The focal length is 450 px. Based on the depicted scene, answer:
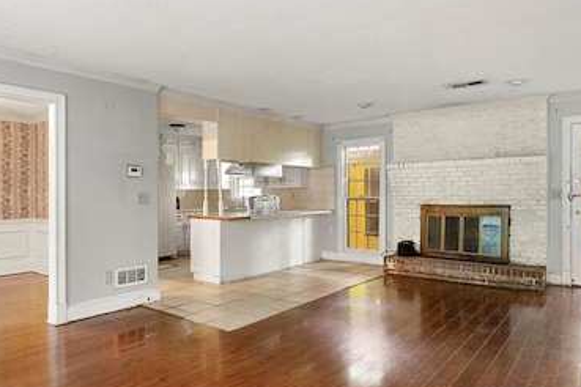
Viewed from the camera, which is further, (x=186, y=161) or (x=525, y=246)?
(x=186, y=161)

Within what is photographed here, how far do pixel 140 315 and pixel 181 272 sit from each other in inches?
93.0

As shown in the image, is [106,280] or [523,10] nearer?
[523,10]

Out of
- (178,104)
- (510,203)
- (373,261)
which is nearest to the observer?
(178,104)

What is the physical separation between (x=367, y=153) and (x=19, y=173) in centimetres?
579

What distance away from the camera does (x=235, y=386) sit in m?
2.88

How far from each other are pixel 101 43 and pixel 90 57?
43 cm

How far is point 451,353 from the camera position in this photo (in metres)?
3.61

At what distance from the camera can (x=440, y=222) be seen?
6.87 m

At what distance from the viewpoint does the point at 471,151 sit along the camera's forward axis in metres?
6.73

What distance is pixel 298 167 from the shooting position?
8.19 meters

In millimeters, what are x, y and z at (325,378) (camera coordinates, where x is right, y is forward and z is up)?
(215, 3042, -1242)

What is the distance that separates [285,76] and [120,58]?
5.66 ft

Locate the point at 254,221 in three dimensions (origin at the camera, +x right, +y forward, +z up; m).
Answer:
(-0.56, 6.50, -0.40)

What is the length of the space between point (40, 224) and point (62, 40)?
4221 mm

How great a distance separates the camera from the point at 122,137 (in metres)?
4.61

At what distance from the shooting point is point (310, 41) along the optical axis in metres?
3.71

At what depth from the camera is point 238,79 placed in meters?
4.85

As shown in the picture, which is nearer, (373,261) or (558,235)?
(558,235)

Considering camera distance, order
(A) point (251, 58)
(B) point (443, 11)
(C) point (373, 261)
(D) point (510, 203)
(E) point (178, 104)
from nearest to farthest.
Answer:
(B) point (443, 11)
(A) point (251, 58)
(E) point (178, 104)
(D) point (510, 203)
(C) point (373, 261)

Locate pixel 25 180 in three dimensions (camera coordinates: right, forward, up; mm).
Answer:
(-4285, 6780, 215)

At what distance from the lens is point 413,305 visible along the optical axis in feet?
16.5

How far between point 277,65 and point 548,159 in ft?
13.2
